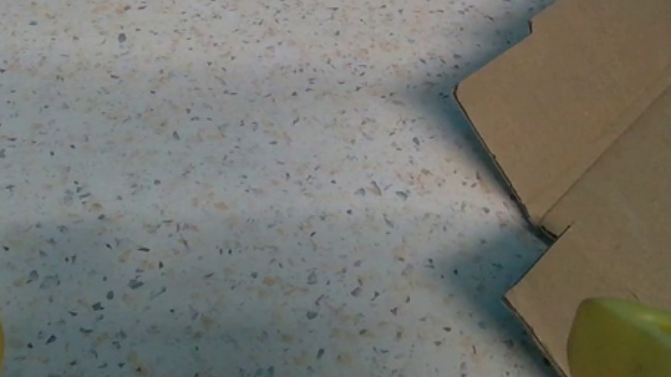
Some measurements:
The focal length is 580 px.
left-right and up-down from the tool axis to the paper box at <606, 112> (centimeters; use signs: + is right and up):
[13, -3]
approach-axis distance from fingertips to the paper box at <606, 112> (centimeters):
15
